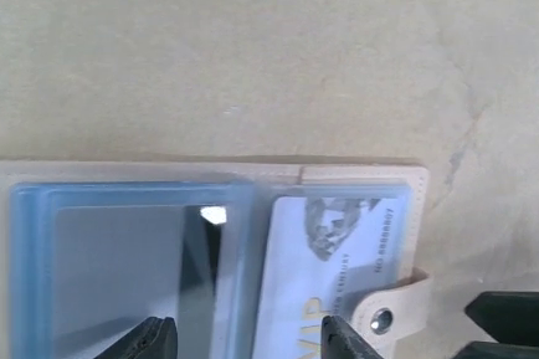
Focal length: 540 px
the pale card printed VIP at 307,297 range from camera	0.188 meters.
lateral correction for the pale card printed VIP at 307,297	Right: 0.019 meters.
